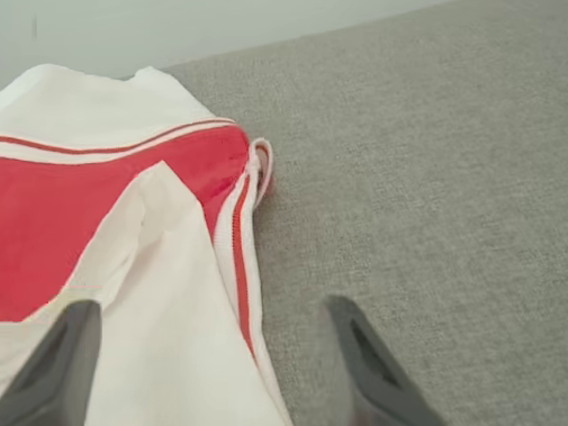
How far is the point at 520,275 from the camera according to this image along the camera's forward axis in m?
0.181

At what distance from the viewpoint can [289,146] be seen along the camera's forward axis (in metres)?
0.256

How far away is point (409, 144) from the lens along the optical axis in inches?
9.60

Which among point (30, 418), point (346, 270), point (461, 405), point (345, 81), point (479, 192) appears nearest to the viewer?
point (30, 418)

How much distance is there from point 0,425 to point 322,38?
13.07 inches

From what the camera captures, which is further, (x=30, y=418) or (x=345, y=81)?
(x=345, y=81)

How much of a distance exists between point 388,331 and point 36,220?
15.0 cm

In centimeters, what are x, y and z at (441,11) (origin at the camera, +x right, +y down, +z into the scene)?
(9.6, -12.1, 36.6)

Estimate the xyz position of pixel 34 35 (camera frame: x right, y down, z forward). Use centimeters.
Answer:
(-22.4, -16.0, 50.0)

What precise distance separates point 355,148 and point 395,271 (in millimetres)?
76

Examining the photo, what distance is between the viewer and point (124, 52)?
1.707 feet

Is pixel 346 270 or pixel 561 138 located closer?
pixel 346 270

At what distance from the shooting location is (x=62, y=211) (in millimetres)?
226

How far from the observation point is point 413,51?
32.0cm

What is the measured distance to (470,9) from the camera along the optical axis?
359 millimetres

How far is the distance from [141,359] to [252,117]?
0.513 feet

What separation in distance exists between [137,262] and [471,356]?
0.113m

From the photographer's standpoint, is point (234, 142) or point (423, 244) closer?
point (423, 244)

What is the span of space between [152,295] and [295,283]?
4.9cm

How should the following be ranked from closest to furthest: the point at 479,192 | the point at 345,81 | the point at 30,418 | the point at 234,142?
the point at 30,418, the point at 479,192, the point at 234,142, the point at 345,81

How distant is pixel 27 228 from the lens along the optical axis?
22.0 centimetres

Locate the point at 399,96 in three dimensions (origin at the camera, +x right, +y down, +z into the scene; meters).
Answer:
(0.055, -0.055, 0.279)

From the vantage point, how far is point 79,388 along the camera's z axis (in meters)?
0.086
